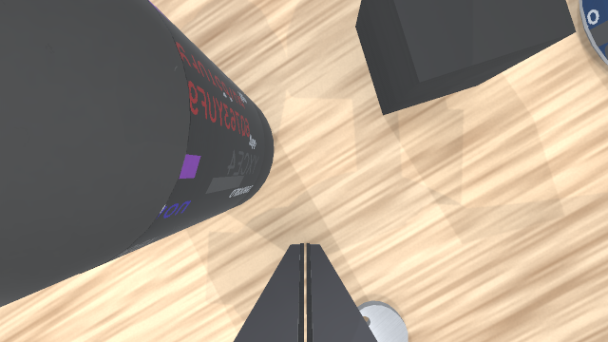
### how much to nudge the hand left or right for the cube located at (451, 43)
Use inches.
1.3in to the right.

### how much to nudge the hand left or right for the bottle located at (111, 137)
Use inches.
0.7in to the left.

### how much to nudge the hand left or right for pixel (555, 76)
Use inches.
3.4in to the right.

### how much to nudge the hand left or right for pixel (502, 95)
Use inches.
2.7in to the right.

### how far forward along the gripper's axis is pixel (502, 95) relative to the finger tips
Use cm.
About 2.1cm.

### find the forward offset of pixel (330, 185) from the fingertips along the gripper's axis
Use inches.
0.5in from the fingertips.

